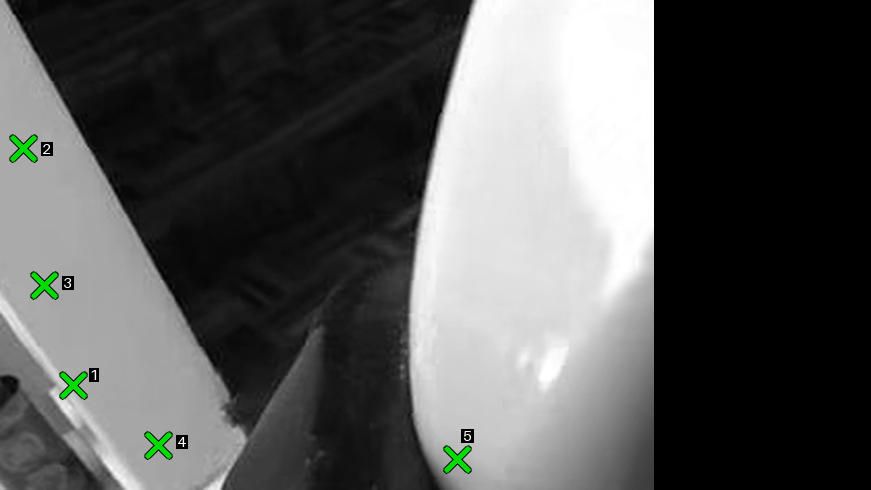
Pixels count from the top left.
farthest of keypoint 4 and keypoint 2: keypoint 4
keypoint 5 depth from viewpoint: 2.4 in
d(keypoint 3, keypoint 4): 9.1 in
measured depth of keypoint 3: 34.7 in
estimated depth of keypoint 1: 36.1 in
